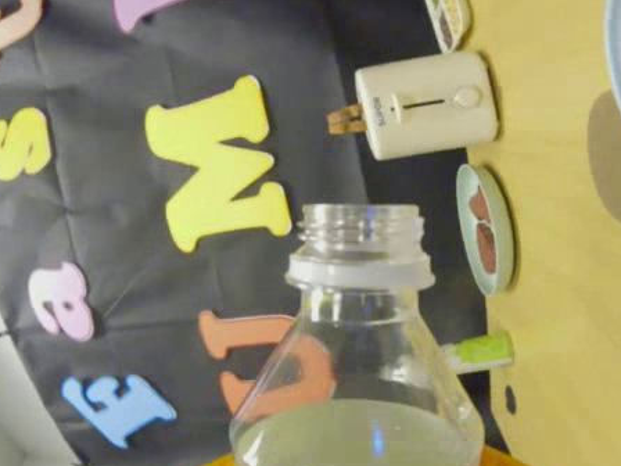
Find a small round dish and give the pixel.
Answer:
[485, 229]

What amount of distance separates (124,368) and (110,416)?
0.250 meters

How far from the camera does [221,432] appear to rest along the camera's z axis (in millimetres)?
1064

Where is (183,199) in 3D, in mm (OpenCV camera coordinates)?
(-270, -85, 922)

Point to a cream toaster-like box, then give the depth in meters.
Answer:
(427, 106), 0.497 meters

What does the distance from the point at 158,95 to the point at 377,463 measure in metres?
0.953

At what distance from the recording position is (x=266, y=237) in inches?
35.43

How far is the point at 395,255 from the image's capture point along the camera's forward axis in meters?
0.096

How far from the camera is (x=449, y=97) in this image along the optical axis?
0.482 meters

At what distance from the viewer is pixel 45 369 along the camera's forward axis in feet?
3.831

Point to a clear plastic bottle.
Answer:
[358,447]

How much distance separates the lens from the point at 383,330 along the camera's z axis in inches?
3.73

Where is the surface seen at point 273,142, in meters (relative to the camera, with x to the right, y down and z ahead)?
(-0.073, -0.202, 0.851)

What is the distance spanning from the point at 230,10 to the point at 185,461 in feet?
4.430

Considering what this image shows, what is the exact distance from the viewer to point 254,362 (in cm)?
97.0

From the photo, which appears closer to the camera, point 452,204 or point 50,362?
point 452,204

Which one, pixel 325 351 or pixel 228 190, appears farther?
pixel 228 190

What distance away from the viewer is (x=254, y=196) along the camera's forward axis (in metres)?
0.887

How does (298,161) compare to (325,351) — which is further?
(298,161)
